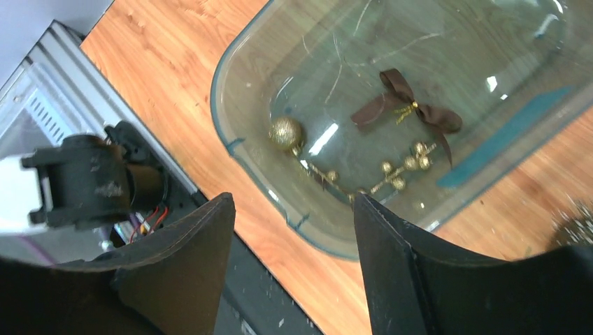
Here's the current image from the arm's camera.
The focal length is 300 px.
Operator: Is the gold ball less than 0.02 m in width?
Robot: no
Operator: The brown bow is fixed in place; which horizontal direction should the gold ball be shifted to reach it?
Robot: right
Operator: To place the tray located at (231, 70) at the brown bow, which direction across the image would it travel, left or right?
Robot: right
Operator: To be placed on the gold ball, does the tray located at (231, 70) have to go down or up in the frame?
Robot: down
